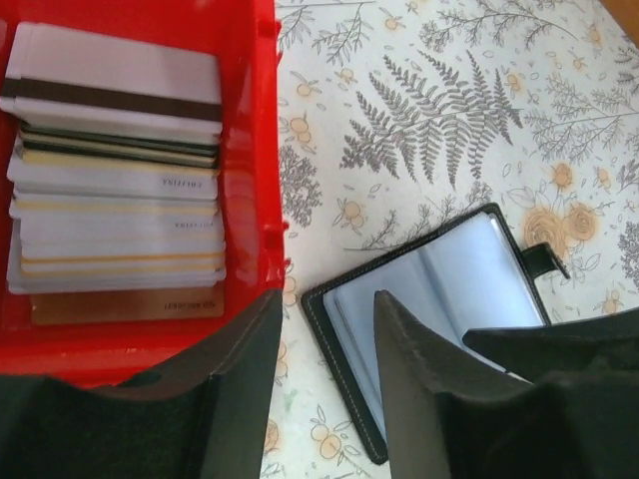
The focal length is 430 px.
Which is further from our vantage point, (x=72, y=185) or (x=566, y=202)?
(x=566, y=202)

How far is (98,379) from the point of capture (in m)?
0.17

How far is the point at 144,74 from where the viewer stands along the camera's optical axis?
0.697 feet

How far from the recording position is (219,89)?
0.22 metres

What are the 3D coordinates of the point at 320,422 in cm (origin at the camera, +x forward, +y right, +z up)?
(23.4, 0.1, -10.0)

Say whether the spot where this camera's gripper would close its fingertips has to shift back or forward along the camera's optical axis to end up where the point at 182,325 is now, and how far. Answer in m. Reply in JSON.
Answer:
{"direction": "forward", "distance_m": 0.056}

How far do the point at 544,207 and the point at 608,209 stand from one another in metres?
0.07

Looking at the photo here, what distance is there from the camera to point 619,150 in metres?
0.35

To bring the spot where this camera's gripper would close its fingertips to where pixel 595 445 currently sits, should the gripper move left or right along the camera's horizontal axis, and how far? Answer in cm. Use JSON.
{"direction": "right", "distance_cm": 1.7}

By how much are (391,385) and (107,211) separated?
0.16m

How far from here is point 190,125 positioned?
20.9cm

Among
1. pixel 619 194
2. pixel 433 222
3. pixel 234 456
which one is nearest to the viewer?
pixel 234 456

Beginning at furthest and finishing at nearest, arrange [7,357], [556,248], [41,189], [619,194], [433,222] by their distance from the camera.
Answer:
[619,194] > [556,248] > [433,222] > [41,189] > [7,357]

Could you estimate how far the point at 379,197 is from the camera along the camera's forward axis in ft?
0.89

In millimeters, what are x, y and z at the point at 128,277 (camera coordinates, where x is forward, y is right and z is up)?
(197, -87, -17)

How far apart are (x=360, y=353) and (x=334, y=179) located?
0.342 feet

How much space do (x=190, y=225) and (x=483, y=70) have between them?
246mm

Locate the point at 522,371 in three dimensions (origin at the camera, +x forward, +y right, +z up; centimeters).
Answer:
(20.2, 9.8, -6.4)

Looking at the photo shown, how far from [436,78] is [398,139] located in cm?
6.1

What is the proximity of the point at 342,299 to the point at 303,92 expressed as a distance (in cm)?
13.0

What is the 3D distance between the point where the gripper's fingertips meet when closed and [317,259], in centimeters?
10.1

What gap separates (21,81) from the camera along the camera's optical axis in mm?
188

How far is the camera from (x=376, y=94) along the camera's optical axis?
28.3cm

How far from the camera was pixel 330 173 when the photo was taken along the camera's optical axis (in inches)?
10.33

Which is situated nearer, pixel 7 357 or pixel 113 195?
pixel 7 357

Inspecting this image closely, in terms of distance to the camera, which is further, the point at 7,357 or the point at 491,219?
the point at 491,219

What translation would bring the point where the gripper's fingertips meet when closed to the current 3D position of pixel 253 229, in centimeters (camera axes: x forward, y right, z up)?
(2.1, -2.9, 2.4)
